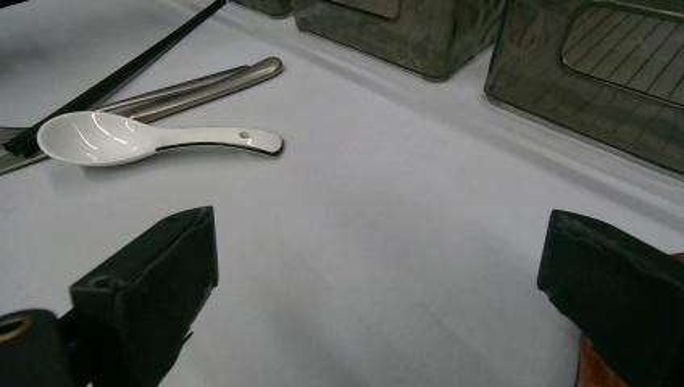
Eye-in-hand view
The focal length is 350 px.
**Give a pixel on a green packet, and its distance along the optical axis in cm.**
There isn't a green packet in this view.

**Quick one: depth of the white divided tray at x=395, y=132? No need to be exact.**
I can't find the white divided tray in this picture.

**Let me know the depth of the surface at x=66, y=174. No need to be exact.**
The surface at x=66, y=174 sits about 20 cm away.

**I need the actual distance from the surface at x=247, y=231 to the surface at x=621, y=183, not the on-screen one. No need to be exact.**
About 17 cm, straight-line.

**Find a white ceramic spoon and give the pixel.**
x=145, y=137

